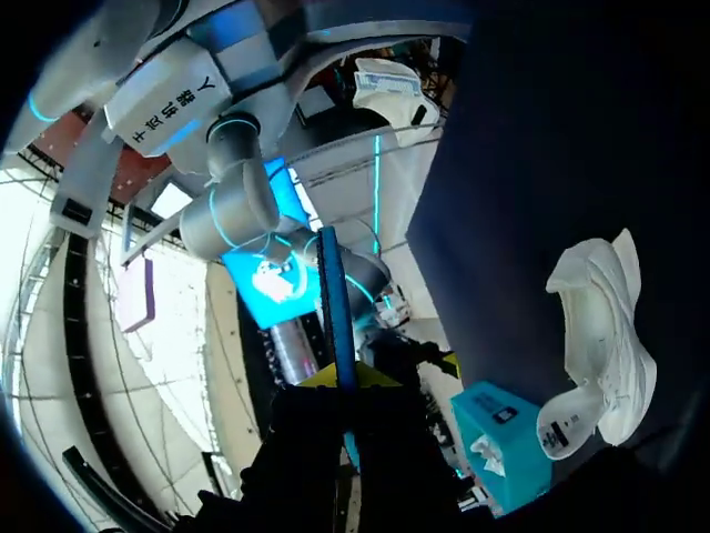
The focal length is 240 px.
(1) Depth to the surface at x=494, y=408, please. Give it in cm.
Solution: 44.4 centimeters.
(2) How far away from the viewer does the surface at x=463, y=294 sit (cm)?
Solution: 64.3 centimeters.
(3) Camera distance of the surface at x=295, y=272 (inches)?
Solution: 60.6 inches.
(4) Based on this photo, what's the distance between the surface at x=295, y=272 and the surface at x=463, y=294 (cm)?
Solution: 114.6 centimeters.
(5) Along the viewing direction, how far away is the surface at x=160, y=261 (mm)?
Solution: 3807 millimeters.
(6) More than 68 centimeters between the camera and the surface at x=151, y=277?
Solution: Yes.
